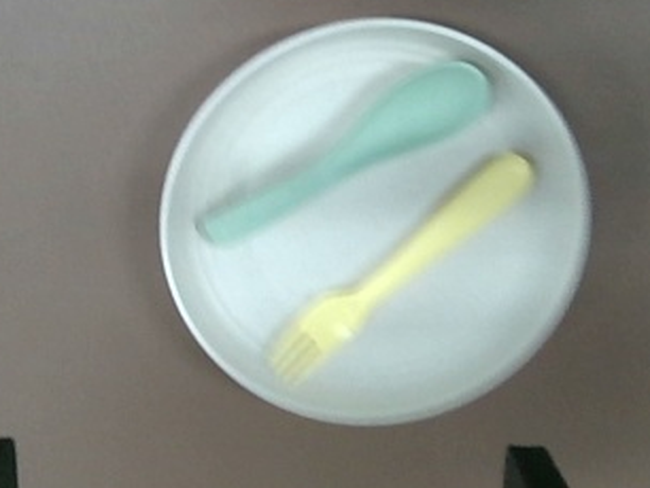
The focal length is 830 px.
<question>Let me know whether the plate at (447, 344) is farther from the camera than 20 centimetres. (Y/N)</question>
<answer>Y</answer>
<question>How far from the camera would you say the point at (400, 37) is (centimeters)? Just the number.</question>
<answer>36.9</answer>
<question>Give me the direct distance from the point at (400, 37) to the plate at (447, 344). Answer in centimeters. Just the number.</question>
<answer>15.8</answer>
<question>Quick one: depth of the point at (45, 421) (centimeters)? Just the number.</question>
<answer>43.3</answer>
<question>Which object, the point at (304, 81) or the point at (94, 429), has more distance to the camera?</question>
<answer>point at (94, 429)</answer>
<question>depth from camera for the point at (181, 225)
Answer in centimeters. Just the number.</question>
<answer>39.3</answer>
